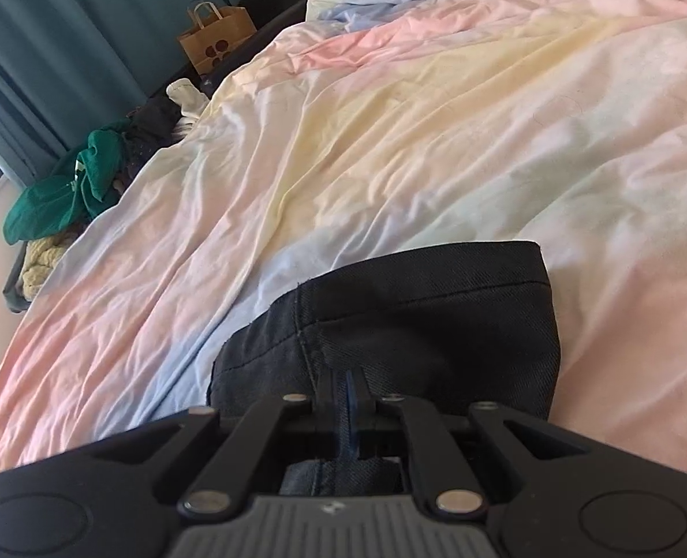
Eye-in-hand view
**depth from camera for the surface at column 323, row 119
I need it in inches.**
19.1 inches

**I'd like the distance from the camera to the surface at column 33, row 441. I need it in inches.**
14.3 inches

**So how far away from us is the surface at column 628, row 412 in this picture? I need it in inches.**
5.8 inches

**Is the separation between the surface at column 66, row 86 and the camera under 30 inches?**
Nope

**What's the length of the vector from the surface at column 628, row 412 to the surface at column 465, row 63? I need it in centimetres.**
39.2 centimetres

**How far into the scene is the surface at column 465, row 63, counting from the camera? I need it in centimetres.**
41.2 centimetres

